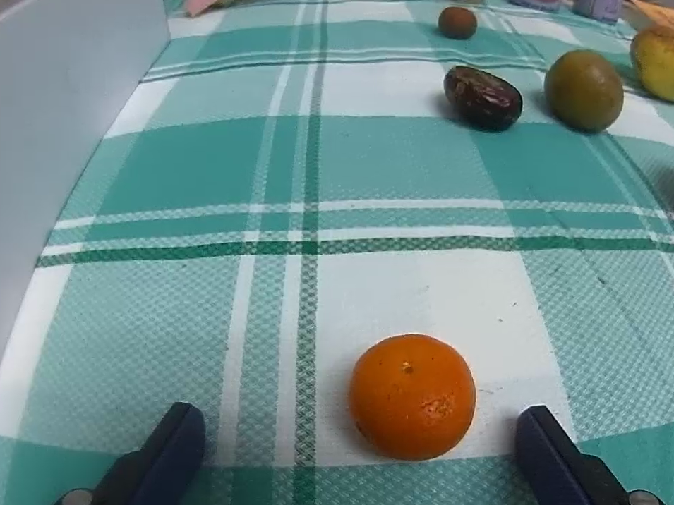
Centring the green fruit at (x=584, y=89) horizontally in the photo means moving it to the left.
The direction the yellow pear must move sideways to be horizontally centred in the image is left.
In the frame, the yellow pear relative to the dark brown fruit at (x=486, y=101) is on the right.
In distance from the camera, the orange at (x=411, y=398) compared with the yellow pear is closer.
